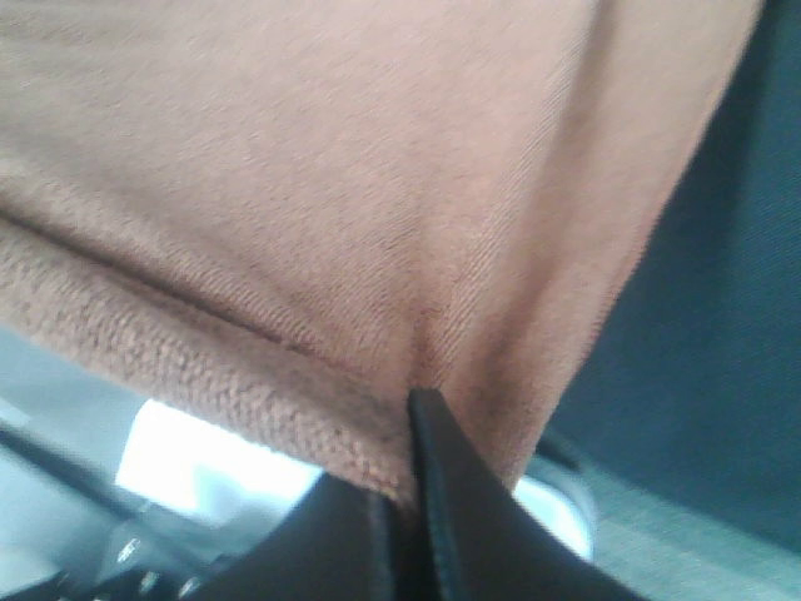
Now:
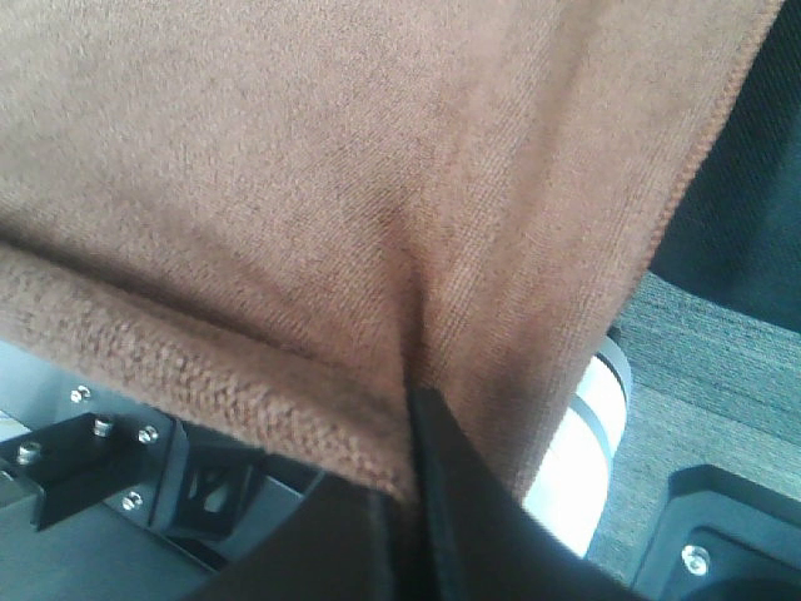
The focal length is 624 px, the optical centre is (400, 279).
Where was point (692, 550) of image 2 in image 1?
out of view
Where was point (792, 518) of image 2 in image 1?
out of view
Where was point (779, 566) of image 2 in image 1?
out of view
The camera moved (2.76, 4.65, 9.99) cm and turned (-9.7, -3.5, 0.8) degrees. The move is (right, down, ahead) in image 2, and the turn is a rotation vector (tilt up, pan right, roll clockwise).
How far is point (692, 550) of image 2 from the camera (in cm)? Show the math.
Same point in image 1: out of view, so can't triangulate
Depth ~ 23.1 cm
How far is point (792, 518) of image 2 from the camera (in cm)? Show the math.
Same point in image 1: out of view, so can't triangulate
Depth ~ 22.3 cm
